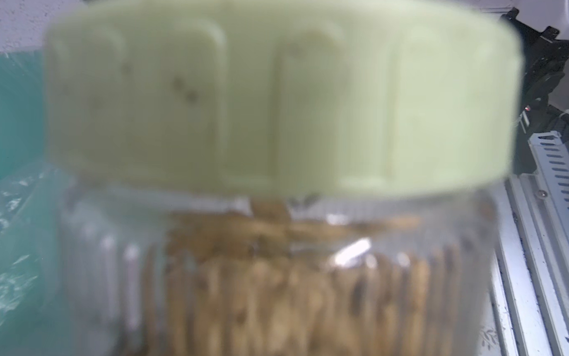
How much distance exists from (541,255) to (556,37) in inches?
9.25

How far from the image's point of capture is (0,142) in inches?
9.71

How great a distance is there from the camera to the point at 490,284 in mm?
327

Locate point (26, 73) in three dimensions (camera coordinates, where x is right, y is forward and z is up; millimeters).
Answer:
(-221, 224, 85)

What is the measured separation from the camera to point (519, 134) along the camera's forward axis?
41.1cm

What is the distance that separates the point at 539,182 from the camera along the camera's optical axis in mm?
383

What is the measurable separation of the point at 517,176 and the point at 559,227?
0.071 metres

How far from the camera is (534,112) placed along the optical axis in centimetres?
40.1

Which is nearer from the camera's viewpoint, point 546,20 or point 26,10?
point 546,20

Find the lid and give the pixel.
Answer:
(283,82)

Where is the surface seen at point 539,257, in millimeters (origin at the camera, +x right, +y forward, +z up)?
(296, 342, -84)

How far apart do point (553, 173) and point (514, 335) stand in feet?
0.714

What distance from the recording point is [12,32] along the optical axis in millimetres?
457

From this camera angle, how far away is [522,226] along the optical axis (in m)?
0.361

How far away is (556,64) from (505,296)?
10.39 inches

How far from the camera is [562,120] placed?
412mm
